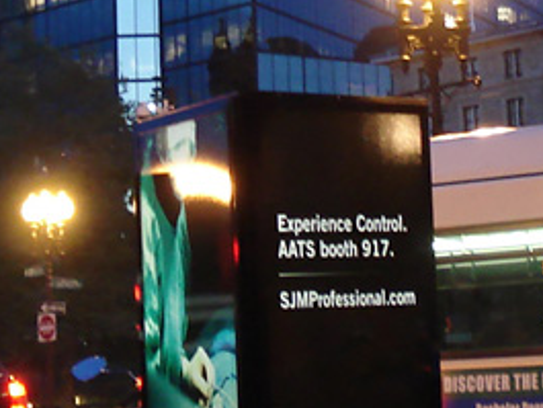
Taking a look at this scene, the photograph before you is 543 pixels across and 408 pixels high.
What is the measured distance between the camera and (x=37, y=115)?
151 feet

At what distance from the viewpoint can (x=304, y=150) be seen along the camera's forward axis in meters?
8.56

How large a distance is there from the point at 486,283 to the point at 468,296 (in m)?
0.31

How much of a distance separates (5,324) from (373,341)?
120 ft

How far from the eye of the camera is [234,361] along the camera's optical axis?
331 inches

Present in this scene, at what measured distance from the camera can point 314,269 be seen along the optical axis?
8555 mm

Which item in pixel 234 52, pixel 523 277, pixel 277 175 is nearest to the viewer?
pixel 277 175

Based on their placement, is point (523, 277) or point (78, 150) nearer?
point (523, 277)

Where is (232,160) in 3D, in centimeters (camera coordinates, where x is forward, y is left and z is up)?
(840, 20, 22)

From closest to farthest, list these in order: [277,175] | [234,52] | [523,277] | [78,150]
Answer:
[277,175], [523,277], [78,150], [234,52]

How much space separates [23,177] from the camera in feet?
148

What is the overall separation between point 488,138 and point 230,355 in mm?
10143

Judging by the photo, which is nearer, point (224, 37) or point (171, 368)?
point (171, 368)

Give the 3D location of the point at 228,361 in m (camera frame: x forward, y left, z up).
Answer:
(8.47, 0.22, -0.83)

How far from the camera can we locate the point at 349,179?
8.68m

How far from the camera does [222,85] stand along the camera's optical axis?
7322cm

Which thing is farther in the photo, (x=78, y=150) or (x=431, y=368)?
(x=78, y=150)

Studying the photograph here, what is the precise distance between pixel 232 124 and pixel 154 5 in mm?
73243

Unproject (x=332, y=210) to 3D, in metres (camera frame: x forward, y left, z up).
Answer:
(8.61, -0.33, -0.03)

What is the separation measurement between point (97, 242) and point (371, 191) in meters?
37.2

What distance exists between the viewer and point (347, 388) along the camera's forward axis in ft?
28.2

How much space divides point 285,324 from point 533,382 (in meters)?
9.29

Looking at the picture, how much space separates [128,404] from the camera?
10843 mm
